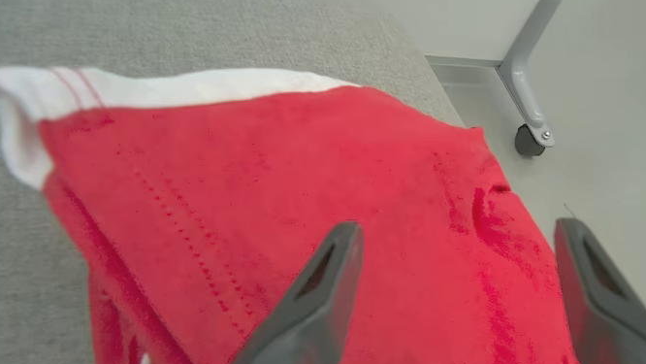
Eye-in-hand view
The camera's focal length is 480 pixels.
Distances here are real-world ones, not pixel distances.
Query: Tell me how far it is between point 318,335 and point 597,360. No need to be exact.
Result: It's about 5cm.
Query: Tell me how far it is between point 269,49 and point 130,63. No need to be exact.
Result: It's about 7cm.
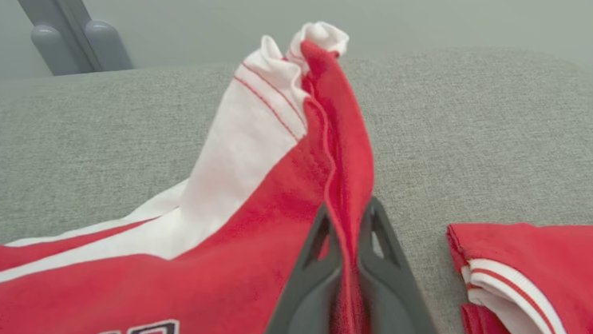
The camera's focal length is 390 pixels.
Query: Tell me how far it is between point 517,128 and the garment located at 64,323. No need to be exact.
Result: It's about 29cm.
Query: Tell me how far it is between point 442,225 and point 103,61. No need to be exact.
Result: It's about 55cm.
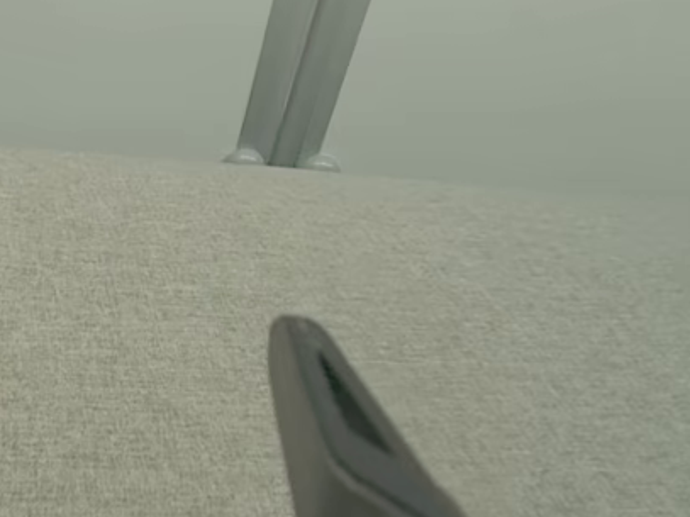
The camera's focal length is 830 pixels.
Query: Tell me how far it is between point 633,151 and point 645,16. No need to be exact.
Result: It's about 13cm.
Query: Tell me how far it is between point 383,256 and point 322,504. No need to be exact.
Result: It's about 26cm.
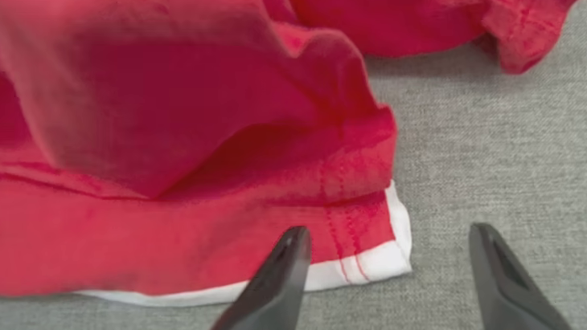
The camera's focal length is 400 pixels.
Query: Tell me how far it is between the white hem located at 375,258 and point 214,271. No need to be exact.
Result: It's about 5cm.
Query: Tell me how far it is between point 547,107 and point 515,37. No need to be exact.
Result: It's about 3cm.
